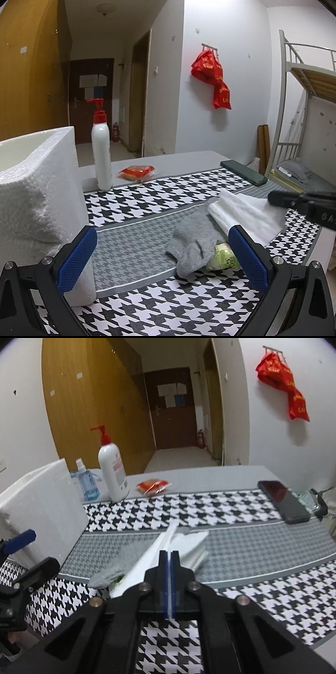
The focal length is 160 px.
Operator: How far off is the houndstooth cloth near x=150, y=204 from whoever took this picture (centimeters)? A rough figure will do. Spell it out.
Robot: thirty-one centimetres
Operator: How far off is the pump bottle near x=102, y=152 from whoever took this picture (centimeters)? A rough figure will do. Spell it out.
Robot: thirty centimetres
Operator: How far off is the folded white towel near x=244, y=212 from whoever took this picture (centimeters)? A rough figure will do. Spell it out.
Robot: nineteen centimetres
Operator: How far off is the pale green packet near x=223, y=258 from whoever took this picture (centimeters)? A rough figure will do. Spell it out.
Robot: sixteen centimetres
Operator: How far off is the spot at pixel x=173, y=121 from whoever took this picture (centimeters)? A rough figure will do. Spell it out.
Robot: one hundred forty-five centimetres
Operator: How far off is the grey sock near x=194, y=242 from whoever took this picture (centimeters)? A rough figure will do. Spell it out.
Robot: eighteen centimetres
